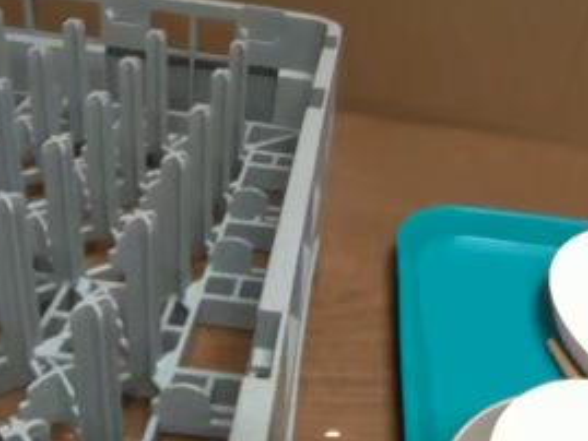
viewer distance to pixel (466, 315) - 38.8 centimeters.
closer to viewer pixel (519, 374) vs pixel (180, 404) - Pixel (180, 404).
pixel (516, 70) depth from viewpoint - 57.9 centimeters.
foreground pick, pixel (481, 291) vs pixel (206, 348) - Pixel (206, 348).
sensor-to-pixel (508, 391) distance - 33.9 centimeters.
